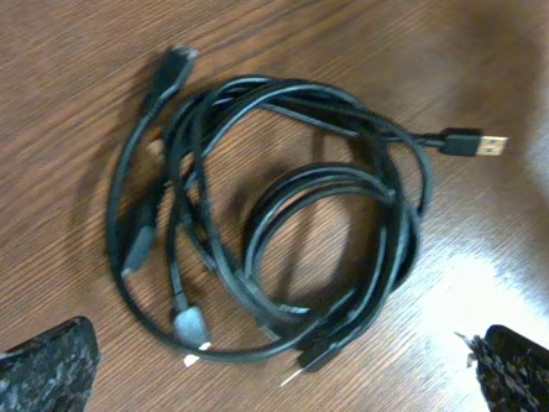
Is the spot at column 200, row 286 in front of the spot at column 493, row 280, as seen from the camera? Reply YES or NO.
Answer:
YES.
What's the straight distance from the spot at column 200, row 286 over to the spot at column 285, row 125 (cm)? No need to be exact. Digits only.
Answer:
10
Depth of the spot at column 94, row 206 from the viewer (cm)? No need to be exact. Digits only.
Answer:
20
How far away from the viewer does the spot at column 495, row 319 sit (cm)? No need to be exact. Digits only.
Answer:
24
How far is the spot at column 495, row 319 located from the spot at column 94, row 206 (cm)? No need to be exact. Digits only.
Answer:
23
